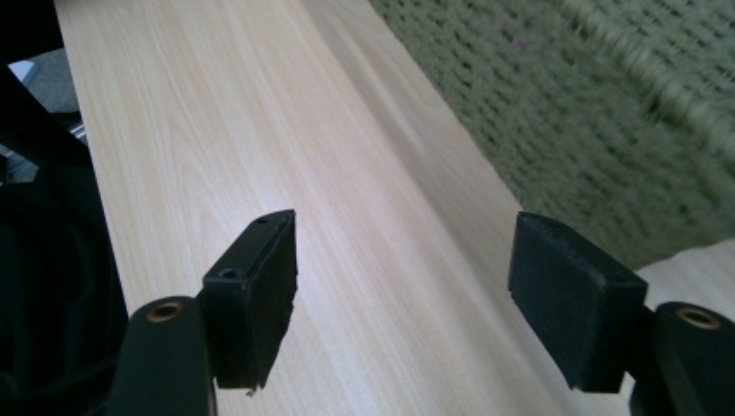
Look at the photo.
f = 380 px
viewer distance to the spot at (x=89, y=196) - 36 cm
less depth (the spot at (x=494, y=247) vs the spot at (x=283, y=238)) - the spot at (x=283, y=238)
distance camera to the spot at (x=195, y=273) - 24 cm
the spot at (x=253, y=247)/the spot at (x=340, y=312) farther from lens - the spot at (x=340, y=312)
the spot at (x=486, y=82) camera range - 17 cm
